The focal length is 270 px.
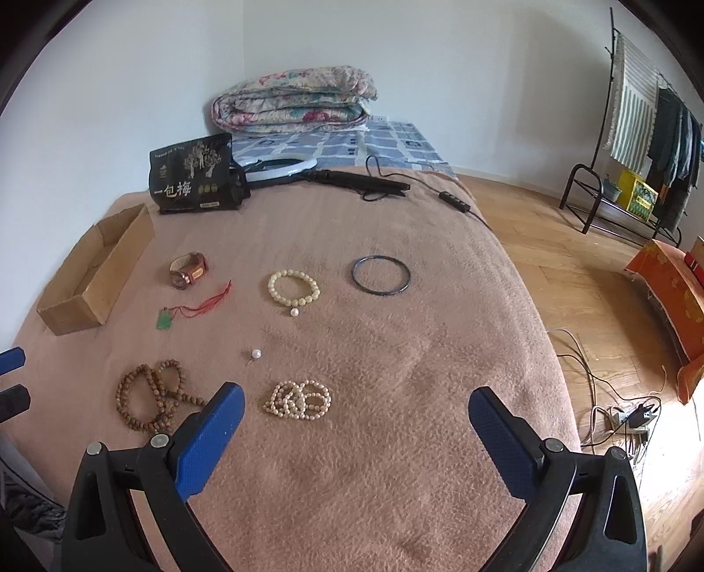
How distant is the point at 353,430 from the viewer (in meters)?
0.198

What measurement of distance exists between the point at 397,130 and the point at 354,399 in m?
1.289

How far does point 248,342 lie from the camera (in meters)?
0.254

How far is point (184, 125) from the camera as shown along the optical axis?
0.771m

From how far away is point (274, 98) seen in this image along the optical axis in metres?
0.891

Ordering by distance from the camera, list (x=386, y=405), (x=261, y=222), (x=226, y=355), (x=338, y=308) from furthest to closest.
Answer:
(x=261, y=222)
(x=338, y=308)
(x=226, y=355)
(x=386, y=405)

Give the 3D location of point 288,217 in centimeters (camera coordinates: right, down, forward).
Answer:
(-10.8, -14.7, 42.5)

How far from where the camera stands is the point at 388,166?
1.950ft

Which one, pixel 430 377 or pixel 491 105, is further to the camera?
pixel 491 105

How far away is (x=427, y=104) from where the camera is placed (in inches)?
48.62

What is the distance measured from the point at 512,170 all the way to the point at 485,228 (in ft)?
5.101

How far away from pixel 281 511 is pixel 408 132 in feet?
4.527

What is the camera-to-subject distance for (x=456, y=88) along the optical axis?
3.689 feet

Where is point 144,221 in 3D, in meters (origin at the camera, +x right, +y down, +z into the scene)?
(-0.380, -0.153, 0.365)

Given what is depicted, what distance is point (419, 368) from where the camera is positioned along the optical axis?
238 mm

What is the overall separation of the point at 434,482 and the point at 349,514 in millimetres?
68

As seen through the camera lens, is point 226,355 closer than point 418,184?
Yes
